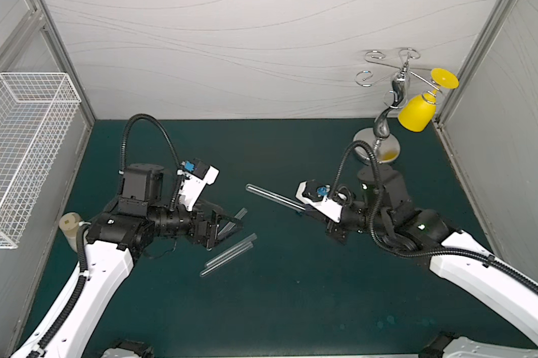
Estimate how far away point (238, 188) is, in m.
0.775
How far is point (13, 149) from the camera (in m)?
0.738
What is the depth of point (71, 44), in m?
1.046
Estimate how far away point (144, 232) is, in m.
0.559
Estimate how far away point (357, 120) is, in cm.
127.1
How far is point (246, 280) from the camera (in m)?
0.899
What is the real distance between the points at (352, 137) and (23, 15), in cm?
96.1
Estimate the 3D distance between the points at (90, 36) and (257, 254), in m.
0.745
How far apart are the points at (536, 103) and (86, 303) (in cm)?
101.8
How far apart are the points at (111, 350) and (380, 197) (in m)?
0.526
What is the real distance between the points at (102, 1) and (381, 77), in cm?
73.8
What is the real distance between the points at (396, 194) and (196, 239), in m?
0.345
